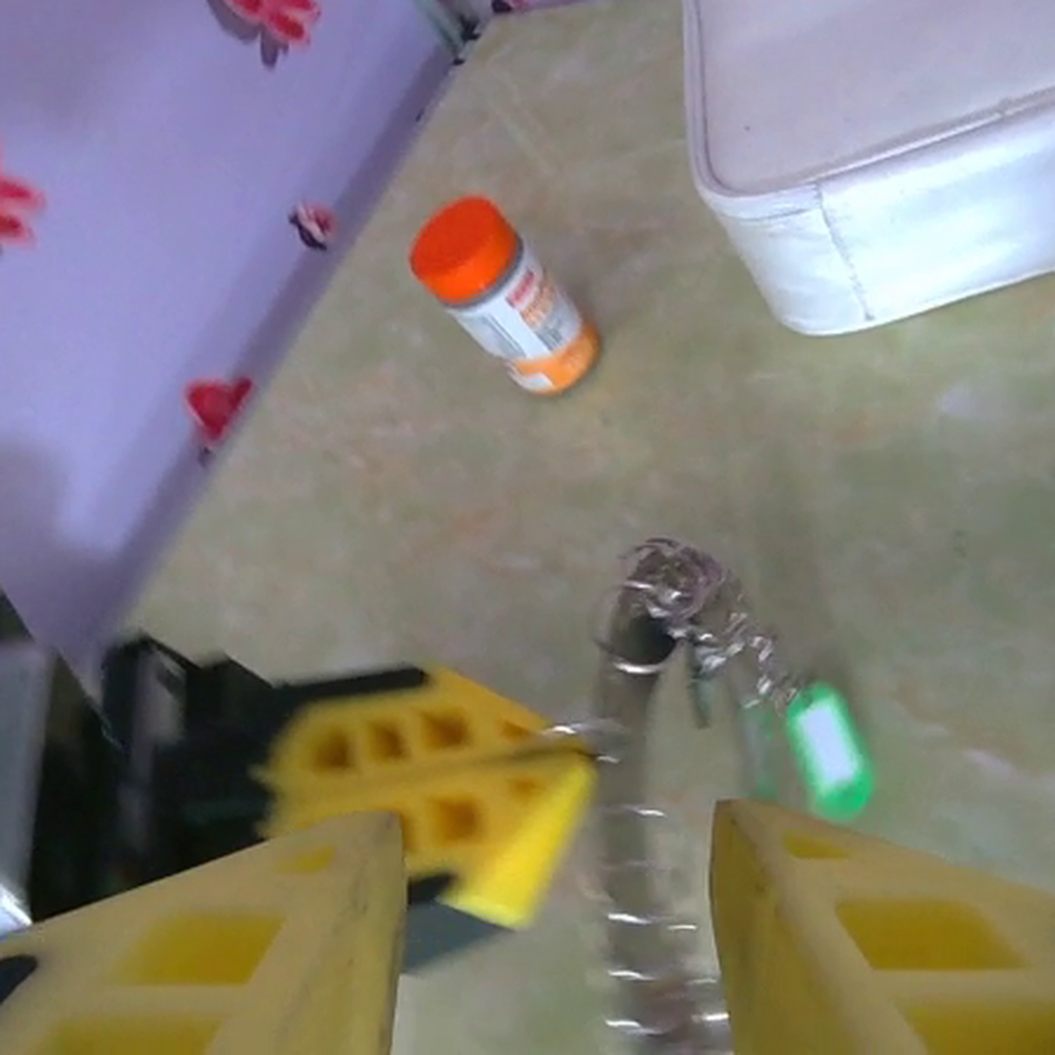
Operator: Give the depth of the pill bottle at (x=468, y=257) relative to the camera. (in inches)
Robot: 16.9 inches
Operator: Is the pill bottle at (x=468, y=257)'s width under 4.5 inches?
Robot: yes
